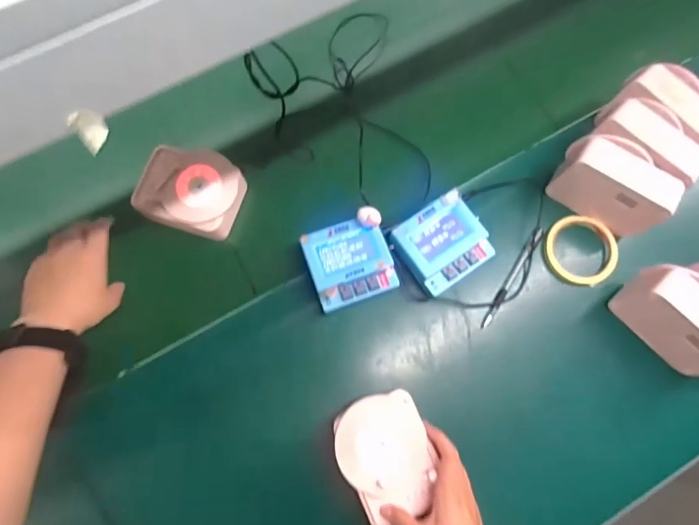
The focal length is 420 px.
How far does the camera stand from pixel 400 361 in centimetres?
55.2

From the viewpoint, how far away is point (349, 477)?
46.2 centimetres

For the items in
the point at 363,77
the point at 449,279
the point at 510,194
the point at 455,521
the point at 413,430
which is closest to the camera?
the point at 455,521

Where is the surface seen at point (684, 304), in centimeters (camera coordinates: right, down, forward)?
(36.8, 4.7, 46.7)

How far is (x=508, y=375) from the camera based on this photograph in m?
0.56

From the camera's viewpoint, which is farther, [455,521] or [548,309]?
[548,309]

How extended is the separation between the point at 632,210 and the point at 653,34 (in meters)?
0.32

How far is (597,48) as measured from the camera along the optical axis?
2.201 feet

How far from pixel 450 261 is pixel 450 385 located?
0.16 m

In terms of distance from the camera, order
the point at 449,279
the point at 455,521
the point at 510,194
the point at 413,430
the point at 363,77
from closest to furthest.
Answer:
the point at 455,521 → the point at 413,430 → the point at 449,279 → the point at 510,194 → the point at 363,77

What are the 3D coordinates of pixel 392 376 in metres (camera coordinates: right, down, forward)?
(0.057, 0.148, 0.552)

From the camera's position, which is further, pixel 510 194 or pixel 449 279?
pixel 510 194

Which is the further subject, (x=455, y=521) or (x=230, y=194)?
(x=230, y=194)

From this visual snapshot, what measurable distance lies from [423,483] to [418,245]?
0.27 m

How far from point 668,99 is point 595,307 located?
0.27m

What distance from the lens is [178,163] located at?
570 mm

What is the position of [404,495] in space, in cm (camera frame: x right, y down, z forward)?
(6.1, 25.8, 47.1)

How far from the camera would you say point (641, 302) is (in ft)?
1.65

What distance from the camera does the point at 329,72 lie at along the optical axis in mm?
644

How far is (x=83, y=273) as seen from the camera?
414 millimetres

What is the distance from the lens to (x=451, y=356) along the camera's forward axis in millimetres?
551

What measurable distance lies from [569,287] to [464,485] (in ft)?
0.96

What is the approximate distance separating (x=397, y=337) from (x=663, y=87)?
45.4cm
